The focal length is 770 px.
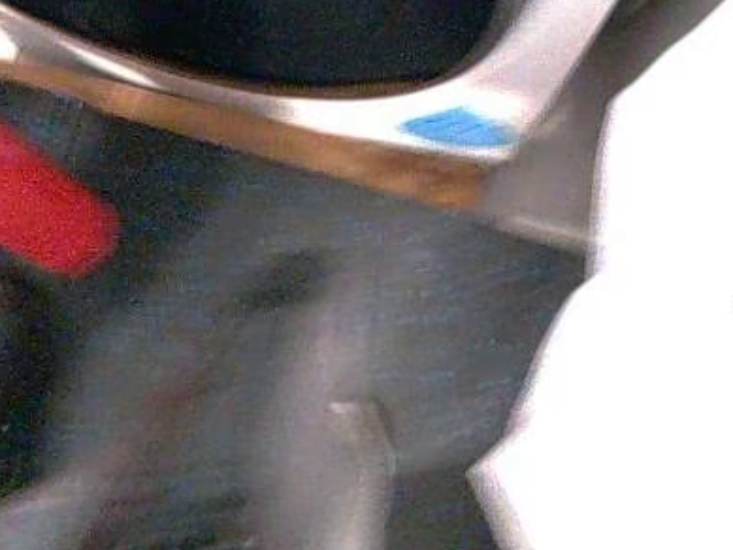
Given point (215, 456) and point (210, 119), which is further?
point (210, 119)

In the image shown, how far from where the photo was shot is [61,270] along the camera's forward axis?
0.622m

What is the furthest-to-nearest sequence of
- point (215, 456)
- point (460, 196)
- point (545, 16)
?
point (460, 196) → point (545, 16) → point (215, 456)

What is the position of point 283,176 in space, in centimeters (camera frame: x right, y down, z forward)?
(-7.0, -8.5, 66.0)

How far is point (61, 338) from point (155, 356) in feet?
0.256

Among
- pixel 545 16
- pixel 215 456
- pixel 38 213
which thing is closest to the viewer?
pixel 215 456

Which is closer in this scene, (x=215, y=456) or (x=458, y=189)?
(x=215, y=456)

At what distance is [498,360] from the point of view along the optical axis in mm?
630

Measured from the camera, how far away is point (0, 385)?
2.009 feet

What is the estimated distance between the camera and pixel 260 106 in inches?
27.22

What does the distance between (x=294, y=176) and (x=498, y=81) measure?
0.681 ft

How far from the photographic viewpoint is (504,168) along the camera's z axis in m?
0.802

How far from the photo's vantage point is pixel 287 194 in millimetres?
657

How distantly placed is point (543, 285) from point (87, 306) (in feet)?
1.239

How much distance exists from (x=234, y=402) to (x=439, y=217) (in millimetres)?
585

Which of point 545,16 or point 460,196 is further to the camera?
point 460,196

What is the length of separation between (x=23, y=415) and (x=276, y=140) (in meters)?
0.314

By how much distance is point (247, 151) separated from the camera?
0.721 metres

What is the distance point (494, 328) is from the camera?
0.633 m

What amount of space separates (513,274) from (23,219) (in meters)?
0.373

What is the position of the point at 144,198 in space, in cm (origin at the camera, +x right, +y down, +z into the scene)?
(-18.5, -6.5, 66.2)

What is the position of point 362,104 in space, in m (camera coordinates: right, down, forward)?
(-0.002, -0.136, 0.610)

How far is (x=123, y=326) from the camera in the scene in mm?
647
